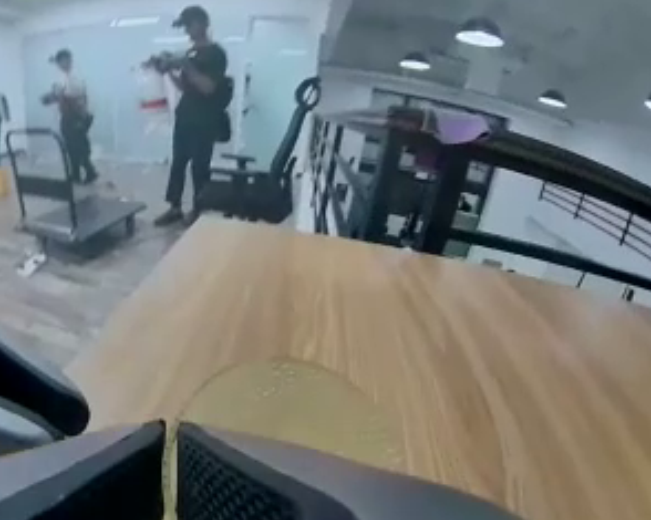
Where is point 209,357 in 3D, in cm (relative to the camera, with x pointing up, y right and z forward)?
(-9.3, -10.4, 29.4)

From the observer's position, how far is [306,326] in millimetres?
387

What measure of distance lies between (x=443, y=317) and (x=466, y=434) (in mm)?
206

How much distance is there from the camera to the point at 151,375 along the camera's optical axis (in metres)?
0.251

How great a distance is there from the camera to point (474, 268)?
0.701 metres

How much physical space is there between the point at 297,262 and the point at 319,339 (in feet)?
0.633

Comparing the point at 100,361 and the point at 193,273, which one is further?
the point at 193,273

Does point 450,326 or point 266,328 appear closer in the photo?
point 266,328

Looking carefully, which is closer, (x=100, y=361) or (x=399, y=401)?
(x=100, y=361)

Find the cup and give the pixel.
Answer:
(291,410)

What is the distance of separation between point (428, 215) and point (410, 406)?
589 millimetres

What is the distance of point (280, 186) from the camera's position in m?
2.090

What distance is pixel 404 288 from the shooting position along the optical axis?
540 mm

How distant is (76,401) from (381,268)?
516 millimetres

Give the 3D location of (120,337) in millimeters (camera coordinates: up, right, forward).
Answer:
(-79, -194, 278)

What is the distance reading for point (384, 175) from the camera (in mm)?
786

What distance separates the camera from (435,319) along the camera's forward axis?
473 mm

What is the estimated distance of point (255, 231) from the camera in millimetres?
633
